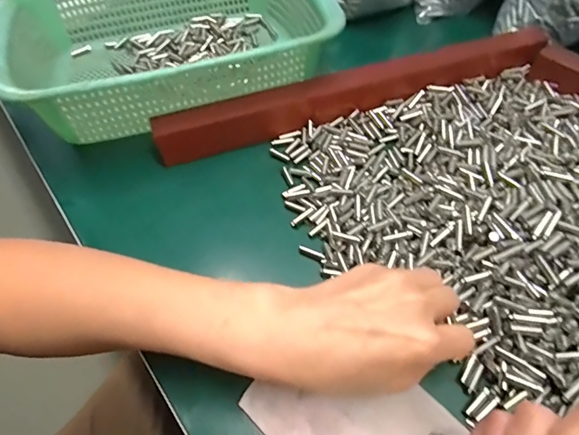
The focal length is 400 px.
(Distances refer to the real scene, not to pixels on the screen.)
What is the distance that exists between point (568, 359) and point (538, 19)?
1.173 feet

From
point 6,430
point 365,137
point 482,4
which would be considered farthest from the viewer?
point 482,4

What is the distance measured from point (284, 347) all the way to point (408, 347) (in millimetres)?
62

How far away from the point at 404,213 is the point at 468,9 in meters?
0.342

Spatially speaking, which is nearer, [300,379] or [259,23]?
[300,379]

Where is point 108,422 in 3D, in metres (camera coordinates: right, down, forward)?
(-0.187, 0.212, 0.413)

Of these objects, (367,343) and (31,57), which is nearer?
(367,343)

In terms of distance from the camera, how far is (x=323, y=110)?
14.93 inches

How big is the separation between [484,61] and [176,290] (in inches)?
14.67

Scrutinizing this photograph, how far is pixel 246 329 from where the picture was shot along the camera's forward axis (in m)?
0.206

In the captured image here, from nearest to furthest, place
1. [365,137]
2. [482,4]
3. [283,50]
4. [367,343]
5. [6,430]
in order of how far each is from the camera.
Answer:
[367,343] < [283,50] < [365,137] < [6,430] < [482,4]

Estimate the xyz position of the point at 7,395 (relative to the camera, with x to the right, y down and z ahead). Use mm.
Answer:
(-300, 189, 425)

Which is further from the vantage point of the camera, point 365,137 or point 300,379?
point 365,137

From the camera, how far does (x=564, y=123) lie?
347 millimetres

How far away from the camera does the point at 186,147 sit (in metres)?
0.350

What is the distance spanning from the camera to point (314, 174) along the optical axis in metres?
0.347

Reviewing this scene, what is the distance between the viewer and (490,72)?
0.410m

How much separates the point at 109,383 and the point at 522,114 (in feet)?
1.665

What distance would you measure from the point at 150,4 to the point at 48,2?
0.102 m

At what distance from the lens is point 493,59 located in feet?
1.330

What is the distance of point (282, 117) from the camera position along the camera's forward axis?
0.369 metres

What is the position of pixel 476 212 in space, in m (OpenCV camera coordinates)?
(0.137, -0.004, 0.292)

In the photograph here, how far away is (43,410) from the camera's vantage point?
44.4cm
